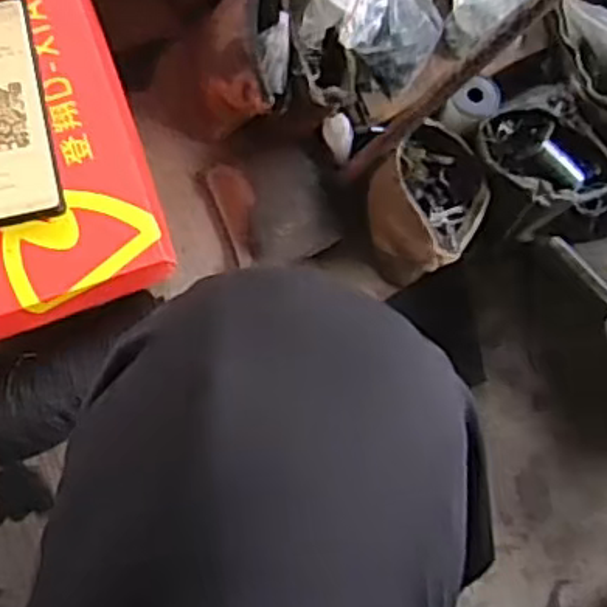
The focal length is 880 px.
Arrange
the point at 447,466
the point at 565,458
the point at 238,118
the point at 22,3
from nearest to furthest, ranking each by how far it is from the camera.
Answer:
1. the point at 447,466
2. the point at 22,3
3. the point at 238,118
4. the point at 565,458

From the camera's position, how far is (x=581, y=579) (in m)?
0.708

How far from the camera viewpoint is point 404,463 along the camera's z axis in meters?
0.318

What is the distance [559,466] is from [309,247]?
269mm

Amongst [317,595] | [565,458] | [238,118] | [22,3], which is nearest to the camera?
[317,595]

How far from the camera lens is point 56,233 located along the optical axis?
596 millimetres

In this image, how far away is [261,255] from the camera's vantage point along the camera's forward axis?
0.715 metres

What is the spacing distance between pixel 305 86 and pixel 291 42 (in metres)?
0.032

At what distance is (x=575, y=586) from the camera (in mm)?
707

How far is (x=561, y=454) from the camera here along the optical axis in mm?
733

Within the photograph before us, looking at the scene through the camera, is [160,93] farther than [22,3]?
Yes

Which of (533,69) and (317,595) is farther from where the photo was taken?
(533,69)

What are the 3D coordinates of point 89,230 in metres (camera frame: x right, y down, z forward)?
(-0.147, -0.050, 0.599)

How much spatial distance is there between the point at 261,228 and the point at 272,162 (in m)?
0.054

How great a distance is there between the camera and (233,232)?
715mm

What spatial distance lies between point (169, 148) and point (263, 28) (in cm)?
15.0

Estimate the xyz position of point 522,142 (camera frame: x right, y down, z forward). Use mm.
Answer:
(171, -126, 690)

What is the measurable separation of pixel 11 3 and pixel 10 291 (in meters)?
0.198

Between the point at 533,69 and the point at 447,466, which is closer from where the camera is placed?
the point at 447,466

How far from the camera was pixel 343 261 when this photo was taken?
72.0 centimetres

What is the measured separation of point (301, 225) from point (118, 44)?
8.47 inches

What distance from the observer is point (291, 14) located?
24.41 inches

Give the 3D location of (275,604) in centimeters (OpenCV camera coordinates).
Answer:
(-0.8, 9.0, 27.0)
